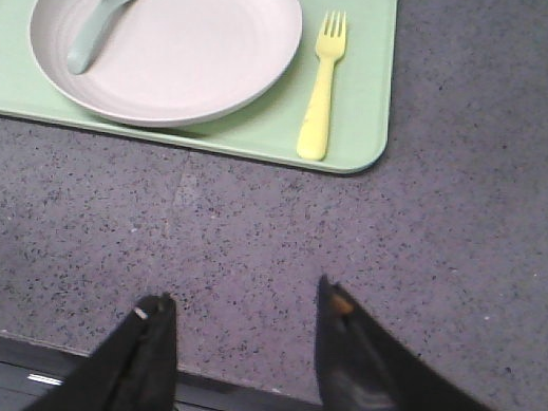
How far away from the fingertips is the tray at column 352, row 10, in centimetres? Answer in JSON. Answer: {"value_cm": 42.3}
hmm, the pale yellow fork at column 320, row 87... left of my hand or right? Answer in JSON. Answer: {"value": "right"}
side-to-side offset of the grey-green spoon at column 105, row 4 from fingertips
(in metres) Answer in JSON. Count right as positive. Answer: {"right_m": -0.121}
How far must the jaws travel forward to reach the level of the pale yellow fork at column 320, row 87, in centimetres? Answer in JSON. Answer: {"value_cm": 32.2}
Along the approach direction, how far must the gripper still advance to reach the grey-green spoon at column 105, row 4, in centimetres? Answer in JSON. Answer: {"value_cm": 39.9}
